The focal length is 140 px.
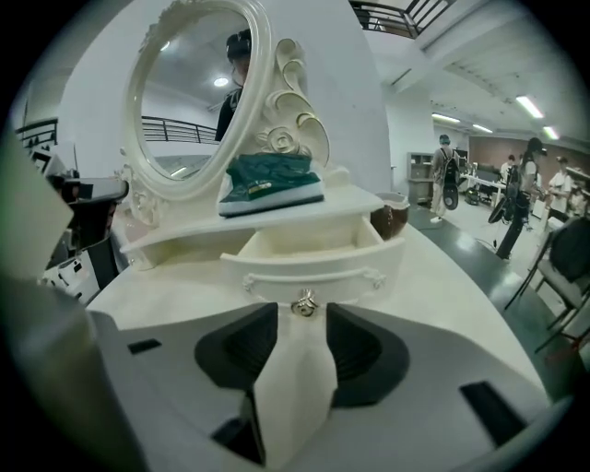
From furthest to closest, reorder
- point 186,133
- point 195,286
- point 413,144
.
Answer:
point 186,133 > point 413,144 > point 195,286

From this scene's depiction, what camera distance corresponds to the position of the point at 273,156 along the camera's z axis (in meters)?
0.21

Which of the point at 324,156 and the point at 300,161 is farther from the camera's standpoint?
the point at 324,156

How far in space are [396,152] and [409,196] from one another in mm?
1076

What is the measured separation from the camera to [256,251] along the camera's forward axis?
0.17 meters

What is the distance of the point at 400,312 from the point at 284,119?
0.35 metres

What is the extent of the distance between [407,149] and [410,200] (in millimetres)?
1179

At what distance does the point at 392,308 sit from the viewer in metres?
0.13

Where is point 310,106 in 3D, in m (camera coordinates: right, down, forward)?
(0.023, -0.235, 0.201)

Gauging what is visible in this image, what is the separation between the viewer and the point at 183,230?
211mm

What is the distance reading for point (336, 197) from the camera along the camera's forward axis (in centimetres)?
19.2

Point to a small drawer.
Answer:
[308, 253]

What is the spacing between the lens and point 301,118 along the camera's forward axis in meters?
0.21

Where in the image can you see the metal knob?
(304, 302)

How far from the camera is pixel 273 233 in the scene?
7.36 inches

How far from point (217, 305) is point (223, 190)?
178 millimetres

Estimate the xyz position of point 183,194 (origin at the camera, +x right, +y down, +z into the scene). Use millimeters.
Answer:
(-293, -102, 293)

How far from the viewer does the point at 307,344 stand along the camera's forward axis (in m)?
0.12

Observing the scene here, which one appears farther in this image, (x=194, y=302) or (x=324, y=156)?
(x=324, y=156)
